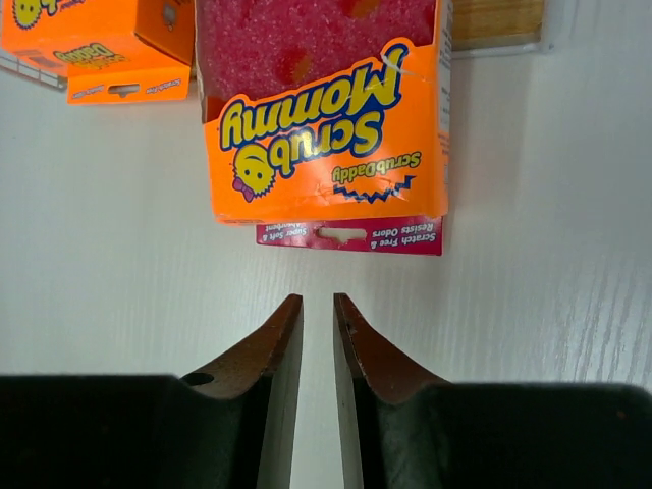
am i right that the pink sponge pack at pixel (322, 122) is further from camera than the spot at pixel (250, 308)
No
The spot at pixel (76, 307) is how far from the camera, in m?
0.275m
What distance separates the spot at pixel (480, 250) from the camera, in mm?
177mm
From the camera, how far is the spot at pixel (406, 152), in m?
0.145m
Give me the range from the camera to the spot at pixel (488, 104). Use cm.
17.5cm
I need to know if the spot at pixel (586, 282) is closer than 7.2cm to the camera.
No
